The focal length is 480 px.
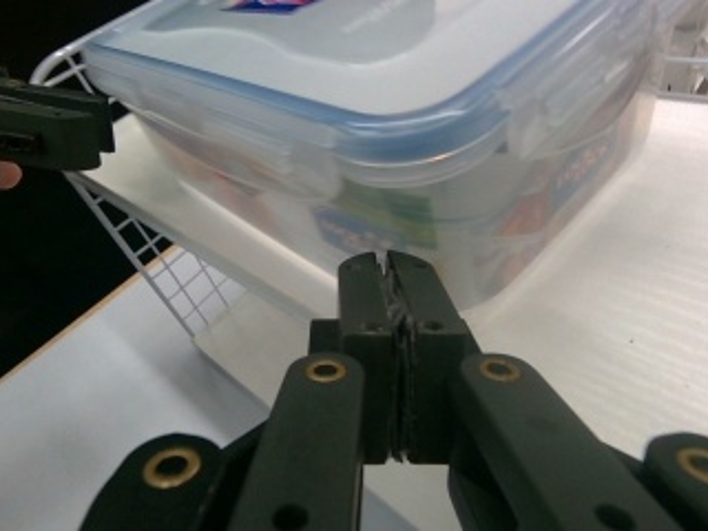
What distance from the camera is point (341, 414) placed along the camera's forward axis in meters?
0.062

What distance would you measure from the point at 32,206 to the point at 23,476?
885 mm

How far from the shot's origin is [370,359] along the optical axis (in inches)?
3.12

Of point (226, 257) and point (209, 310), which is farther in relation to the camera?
point (209, 310)

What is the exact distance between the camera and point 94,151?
19.2cm

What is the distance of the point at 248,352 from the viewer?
390 mm

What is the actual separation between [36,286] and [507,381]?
1329mm

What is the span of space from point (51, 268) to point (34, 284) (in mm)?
53

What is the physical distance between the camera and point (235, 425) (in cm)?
36.3

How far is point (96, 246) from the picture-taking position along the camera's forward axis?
1191 millimetres

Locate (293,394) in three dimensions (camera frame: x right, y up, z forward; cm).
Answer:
(-0.8, -1.8, 6.6)

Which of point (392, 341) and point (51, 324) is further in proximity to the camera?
point (51, 324)

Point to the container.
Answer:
(381,122)

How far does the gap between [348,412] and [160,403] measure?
0.383 metres

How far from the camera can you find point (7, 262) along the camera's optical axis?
3.543ft

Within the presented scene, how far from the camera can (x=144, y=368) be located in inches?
16.88

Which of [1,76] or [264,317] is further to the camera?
[264,317]

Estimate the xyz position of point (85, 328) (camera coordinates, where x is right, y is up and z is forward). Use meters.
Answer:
(-0.278, -0.065, 0.486)
